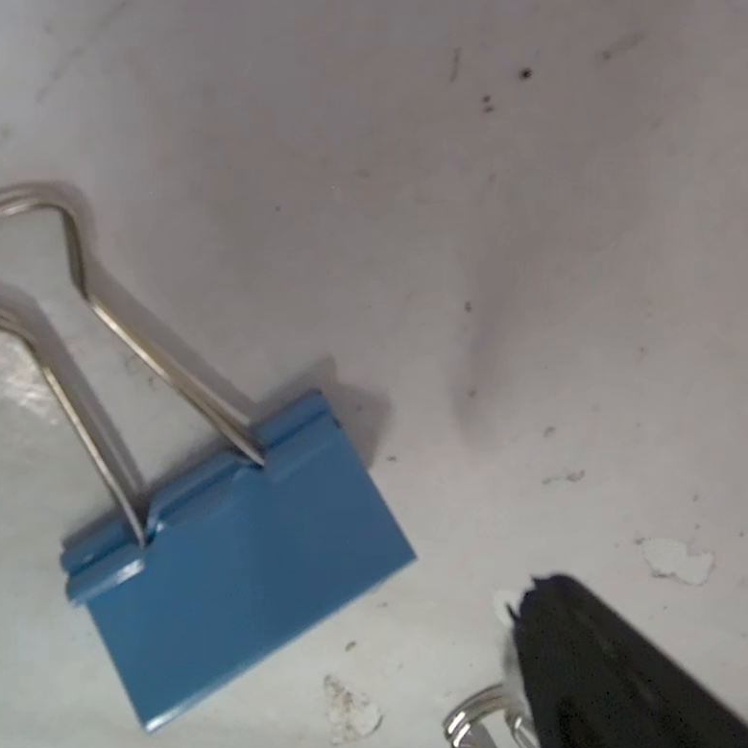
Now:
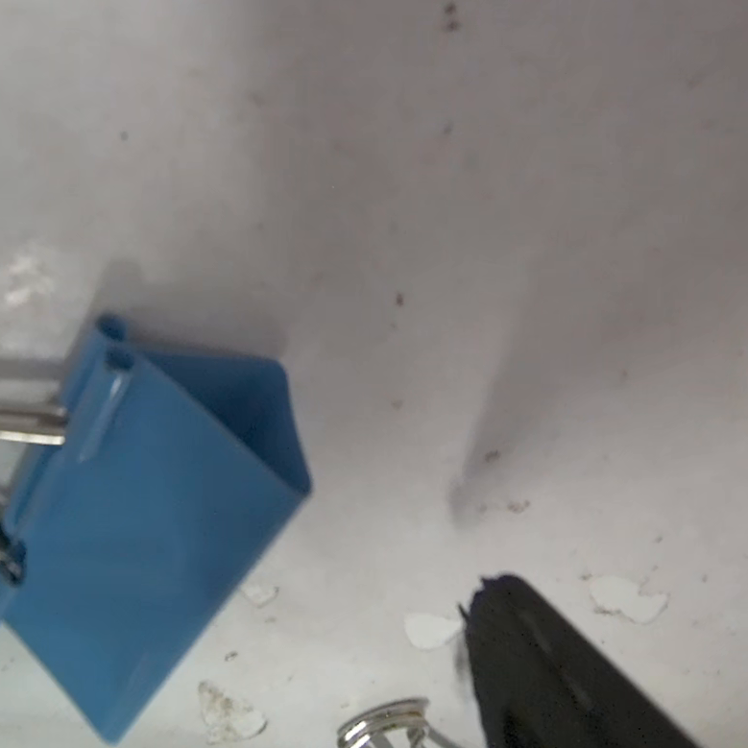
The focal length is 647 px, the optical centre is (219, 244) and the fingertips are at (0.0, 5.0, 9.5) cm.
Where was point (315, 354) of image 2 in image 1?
[409, 356]
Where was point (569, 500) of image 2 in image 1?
[615, 467]
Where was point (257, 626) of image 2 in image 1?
[372, 612]
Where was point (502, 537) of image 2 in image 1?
[565, 506]
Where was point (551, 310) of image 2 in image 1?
[579, 303]
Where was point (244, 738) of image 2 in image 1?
[362, 737]
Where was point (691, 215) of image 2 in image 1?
[672, 219]
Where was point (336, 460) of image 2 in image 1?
[427, 445]
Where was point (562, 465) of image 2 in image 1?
[605, 435]
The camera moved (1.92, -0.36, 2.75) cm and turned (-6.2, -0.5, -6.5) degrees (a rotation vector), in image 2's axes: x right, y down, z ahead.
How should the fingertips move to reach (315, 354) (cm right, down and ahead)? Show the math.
Same point in image 1: (409, 356)
Lens distortion: small
With the camera's turn undone = (409, 356) rotated by (6.2, 0.5, 6.5) degrees = (403, 306)
Shift in x = 403 - 315 = 88 px
Pixels from centre = 403 - 219 = 184 px
Depth = (focal length * move right - pixels from centre * move ahead) / shift = (647 * 1.92 - 184 * 2.75) / 88 = (1242.24 - 506) / 88 = 736.24 / 88 = 8.4 cm
Right of the camera = (x - centre x) * depth / focal length = (315 - 219) * 8.4 / 647 = 1.2 cm
Down from the camera = (y - centre y) * depth / focal length = (354 - 244) * 8.4 / 647 = 1.4 cm
From the fingertips = (right, down, depth) - fingertips = (1.2, 1.4, 8.4) - (0.0, 5.0, 9.5) = (1.2, -3.6, -1.1) cm
Would closing now pinch that exact spot? no
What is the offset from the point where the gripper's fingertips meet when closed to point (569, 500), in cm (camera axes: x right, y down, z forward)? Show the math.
Same point in image 1: (615, 467)
Lens distortion: small
With the camera's turn undone = (615, 467) rotated by (6.2, 0.5, 6.5) degrees = (586, 434)
Shift in y = 434 - 500 = -66 px
Pixels from centre = 434 - 244 = 190 px
Depth = (focal length * move down - pixels from centre * move ahead) / shift = (647 * (-0.36) - 190 * 2.75) / (-66) = (-232.92 - 522.5) / (-66) = -755.42 / (-66) = 11.4 cm
Right of the camera ~ 6.2 cm
Down from the camera ~ 4.2 cm
From the fingertips = (right, down, depth) - fingertips = (6.2, 4.2, 11.4) - (0.0, 5.0, 9.5) = (6.2, -0.8, 1.9) cm
Would closing now pinch that exact spot? no
